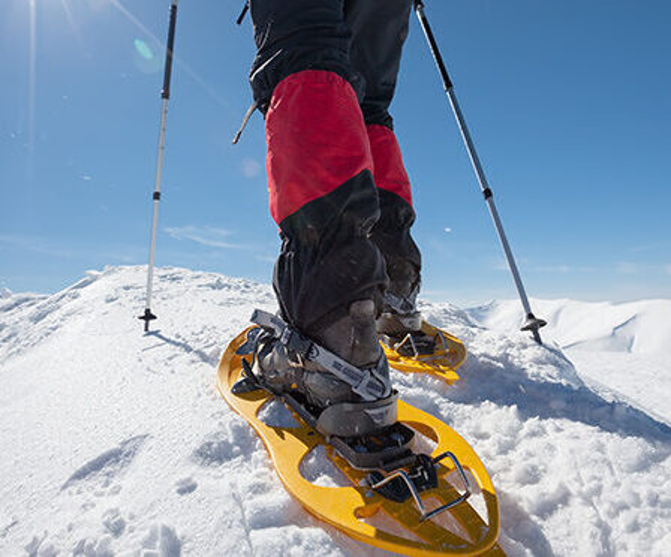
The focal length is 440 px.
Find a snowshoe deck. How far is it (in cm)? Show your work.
Location: (430, 361)
Edge pixels: (385, 352), (465, 357)
Apparent size = √((465 − 385)² + (357 − 352)²) = 80 px
True size ≈ 18.2 cm
Depth = focal length × true size / apparent size = 440 × 18.2 / 80 = 100.1 cm
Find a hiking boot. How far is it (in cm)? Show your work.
Location: (327, 384)
Edge pixels: (259, 336), (394, 405)
Apparent size = √((394 − 259)² + (405 − 336)²) = 152 px
True size ≈ 20.7 cm
Depth = focal length × true size / apparent size = 440 × 20.7 / 152 = 59.9 cm
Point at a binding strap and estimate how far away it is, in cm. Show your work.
Location: (327, 358)
Edge pixels: (252, 315), (390, 394)
Apparent size = √((390 − 252)² + (394 − 315)²) = 159 px
True size ≈ 21.5 cm
Depth = focal length × true size / apparent size = 440 × 21.5 / 159 = 59.5 cm
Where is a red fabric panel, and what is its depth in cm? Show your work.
Location: (312, 139)
Edge pixels: (280, 222), (330, 72)
Apparent size = √((330 − 280)² + (222 − 72)²) = 158 px
True size ≈ 21.0 cm
Depth = focal length × true size / apparent size = 440 × 21.0 / 158 = 58.5 cm
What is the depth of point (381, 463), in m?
0.541
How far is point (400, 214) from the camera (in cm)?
104.7
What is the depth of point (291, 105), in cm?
58.8
